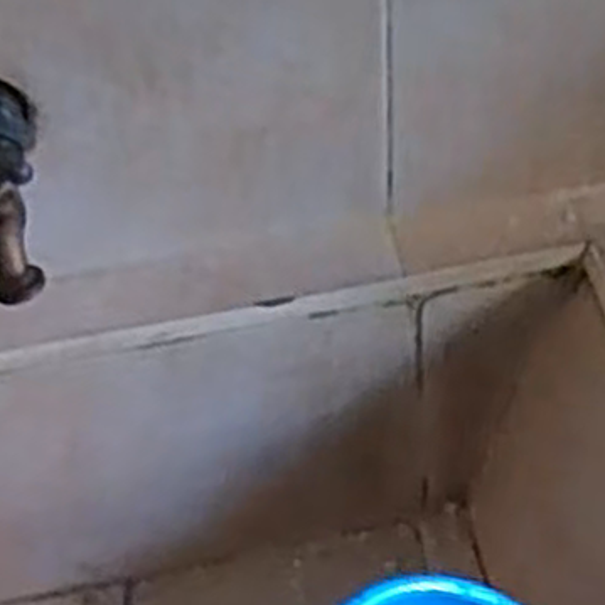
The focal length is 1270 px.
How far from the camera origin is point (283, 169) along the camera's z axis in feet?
2.335

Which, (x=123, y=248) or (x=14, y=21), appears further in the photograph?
(x=123, y=248)

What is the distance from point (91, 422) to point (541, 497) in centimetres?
27.2

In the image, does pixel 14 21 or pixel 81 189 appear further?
pixel 81 189

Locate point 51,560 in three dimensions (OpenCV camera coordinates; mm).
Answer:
(-161, 166, 811)

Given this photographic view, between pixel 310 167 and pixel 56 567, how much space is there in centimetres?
31.1

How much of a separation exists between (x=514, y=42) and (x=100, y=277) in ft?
0.871

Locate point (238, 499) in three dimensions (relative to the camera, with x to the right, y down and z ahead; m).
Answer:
(-0.040, 0.124, 0.793)

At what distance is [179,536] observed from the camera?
809 mm

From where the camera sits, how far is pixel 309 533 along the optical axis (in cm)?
80.5

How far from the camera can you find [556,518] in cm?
72.9

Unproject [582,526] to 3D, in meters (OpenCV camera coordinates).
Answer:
(0.158, 0.126, 0.704)

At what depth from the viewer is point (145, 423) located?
766 mm

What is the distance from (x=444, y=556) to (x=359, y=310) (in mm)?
192

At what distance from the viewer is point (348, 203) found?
743mm

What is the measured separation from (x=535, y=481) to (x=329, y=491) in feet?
0.431

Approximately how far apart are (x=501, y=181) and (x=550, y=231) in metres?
0.042

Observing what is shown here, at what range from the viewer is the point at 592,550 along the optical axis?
0.691 metres

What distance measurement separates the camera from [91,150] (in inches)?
26.71

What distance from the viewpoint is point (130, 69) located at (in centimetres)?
64.7
